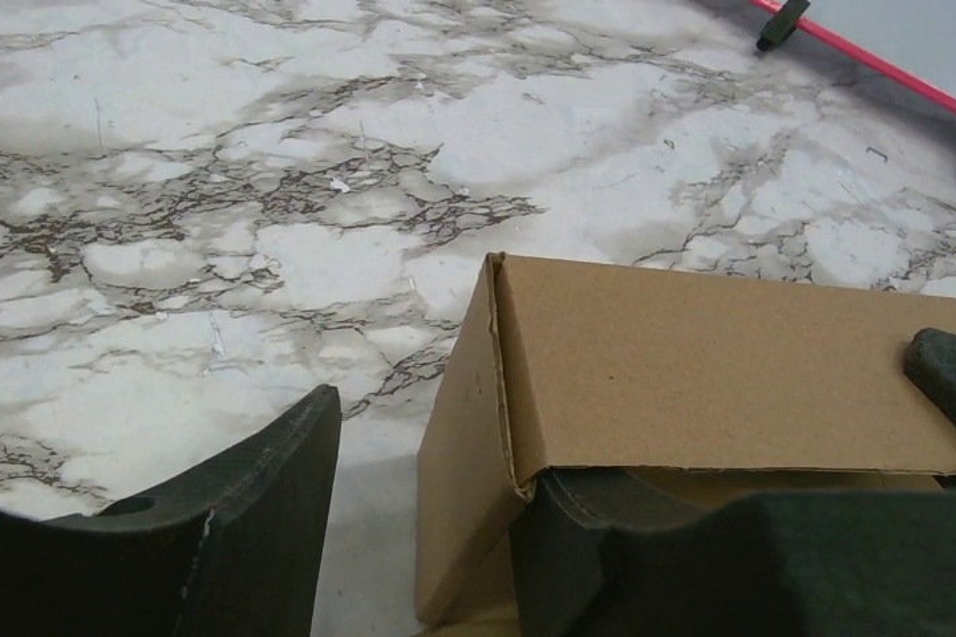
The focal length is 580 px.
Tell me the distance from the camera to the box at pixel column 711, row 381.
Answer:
4 in.
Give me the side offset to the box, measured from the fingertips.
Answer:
Right 2 in.
